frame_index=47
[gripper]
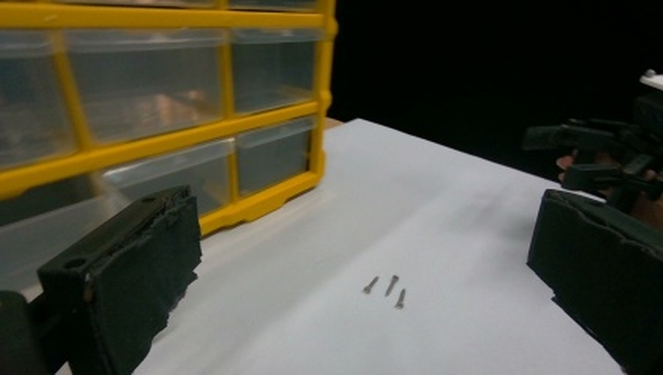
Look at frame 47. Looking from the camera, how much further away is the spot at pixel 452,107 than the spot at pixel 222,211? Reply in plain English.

Behind the spot at pixel 222,211, at a greater camera distance, sits the spot at pixel 452,107, by 38 cm.

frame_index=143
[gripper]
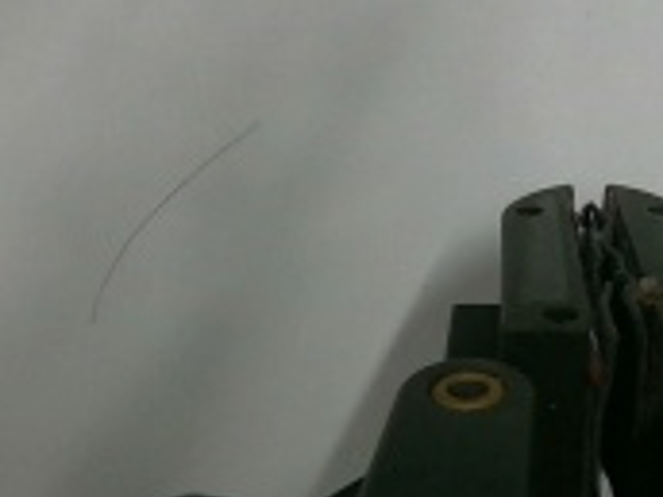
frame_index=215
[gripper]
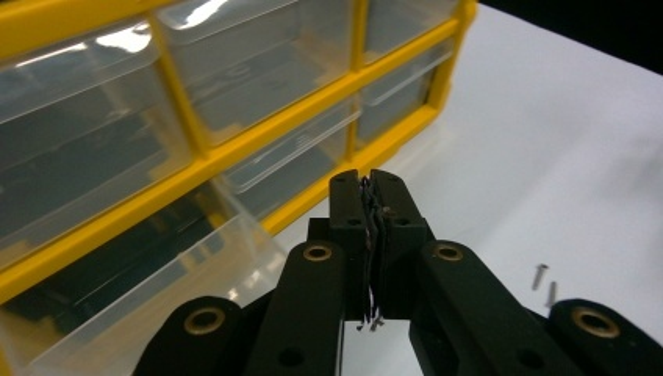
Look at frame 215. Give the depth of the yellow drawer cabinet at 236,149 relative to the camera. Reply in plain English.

The distance from the camera to the yellow drawer cabinet at 236,149 is 20 cm.

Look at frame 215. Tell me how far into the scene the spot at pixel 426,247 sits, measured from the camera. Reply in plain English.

The depth of the spot at pixel 426,247 is 8 cm.

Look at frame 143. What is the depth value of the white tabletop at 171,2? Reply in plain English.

The z-distance from the camera to the white tabletop at 171,2 is 13 cm.

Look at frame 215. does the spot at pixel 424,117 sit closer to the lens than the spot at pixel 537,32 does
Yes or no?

Yes

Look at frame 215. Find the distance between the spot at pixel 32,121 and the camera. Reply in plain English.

The depth of the spot at pixel 32,121 is 13 cm.

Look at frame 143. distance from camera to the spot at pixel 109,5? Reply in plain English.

The estimated depth of the spot at pixel 109,5 from the camera is 13 cm.

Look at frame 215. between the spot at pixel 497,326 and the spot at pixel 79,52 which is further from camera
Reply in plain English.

Checking the spot at pixel 497,326 against the spot at pixel 79,52, the farther from the camera turns out to be the spot at pixel 79,52.

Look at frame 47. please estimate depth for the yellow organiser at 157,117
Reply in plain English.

The yellow organiser at 157,117 is at a depth of 28 cm.

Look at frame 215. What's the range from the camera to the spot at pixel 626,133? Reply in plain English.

From where the picture was taken, the spot at pixel 626,133 is about 38 cm away.

